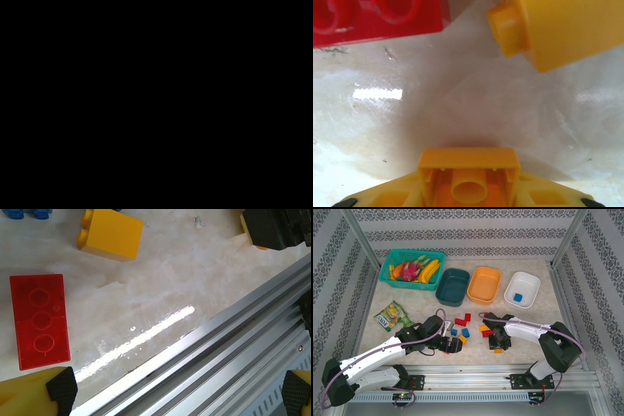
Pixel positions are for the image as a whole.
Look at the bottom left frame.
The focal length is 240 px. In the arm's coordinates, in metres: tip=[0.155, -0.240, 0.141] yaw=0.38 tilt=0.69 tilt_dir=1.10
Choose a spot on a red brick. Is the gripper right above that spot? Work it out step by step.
Red brick: at (39, 321)
Where the gripper would land: (100, 331)
Offset right in the picture ~ -0.046 m
Offset up in the picture ~ 0.014 m
Picture right, in the arm's axes = (cos(yaw), sin(yaw)) = (cos(0.38), sin(0.38)) = (0.929, 0.371)
Picture up, in the arm's axes = (-sin(yaw), cos(yaw)) = (-0.371, 0.929)
Move = offset right * picture right + offset up * picture up = -0.046 * (0.929, 0.371) + 0.014 * (-0.371, 0.929) = (-0.048, -0.004) m
Target = tip + move = (0.155, -0.240) + (-0.048, -0.004) = (0.107, -0.244) m
Distance to move = sqrt((-0.048)**2 + (-0.004)**2) = 0.048 m
Lined up (within 0.02 m)? 0.048 >= 0.02, so no
